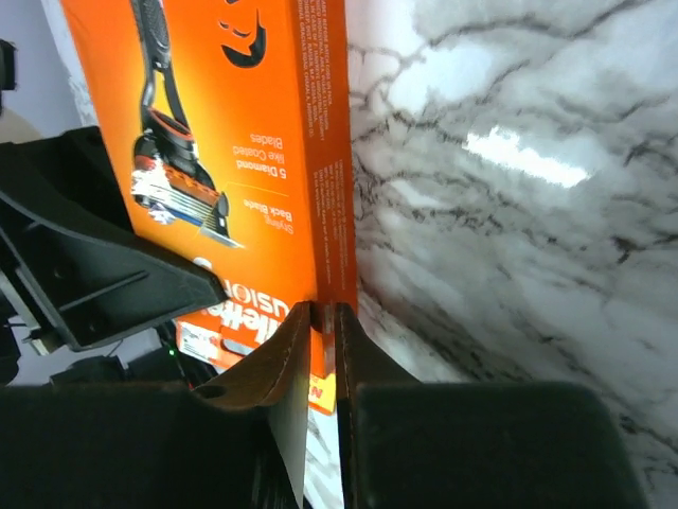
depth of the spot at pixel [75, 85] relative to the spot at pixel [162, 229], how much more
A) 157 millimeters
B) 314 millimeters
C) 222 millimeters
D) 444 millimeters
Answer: B
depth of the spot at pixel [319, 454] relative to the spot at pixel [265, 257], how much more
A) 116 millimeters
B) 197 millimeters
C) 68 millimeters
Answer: A
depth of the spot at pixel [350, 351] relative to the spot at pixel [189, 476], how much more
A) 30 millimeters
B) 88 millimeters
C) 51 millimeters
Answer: C
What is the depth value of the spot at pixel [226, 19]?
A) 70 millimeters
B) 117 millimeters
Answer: B
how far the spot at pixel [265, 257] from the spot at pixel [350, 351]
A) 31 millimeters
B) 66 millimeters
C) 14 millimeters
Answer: B
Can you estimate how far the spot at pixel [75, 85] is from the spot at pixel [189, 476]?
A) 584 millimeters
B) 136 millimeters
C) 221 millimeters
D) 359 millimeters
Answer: A
